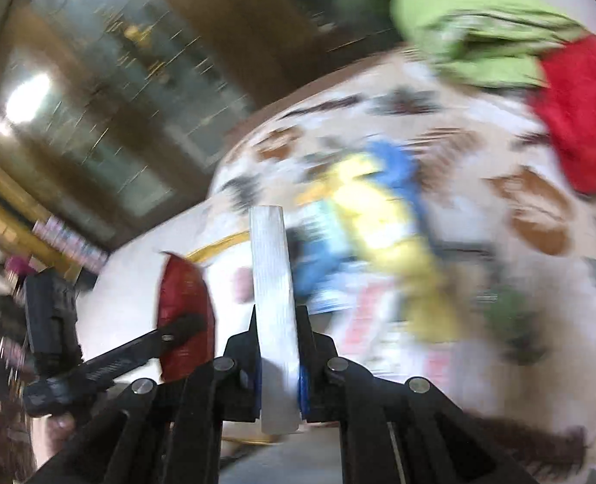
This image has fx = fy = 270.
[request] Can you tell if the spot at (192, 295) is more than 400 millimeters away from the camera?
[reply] No.
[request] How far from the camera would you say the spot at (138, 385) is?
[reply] About 64 millimeters.
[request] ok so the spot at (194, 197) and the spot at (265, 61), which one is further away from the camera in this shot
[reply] The spot at (194, 197).
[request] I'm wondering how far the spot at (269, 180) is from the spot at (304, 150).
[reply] About 93 millimeters.
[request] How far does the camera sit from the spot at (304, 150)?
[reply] About 498 millimeters.
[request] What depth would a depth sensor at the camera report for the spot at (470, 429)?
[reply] About 47 millimeters.
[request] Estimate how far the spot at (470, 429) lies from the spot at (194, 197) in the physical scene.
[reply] About 1698 millimeters.
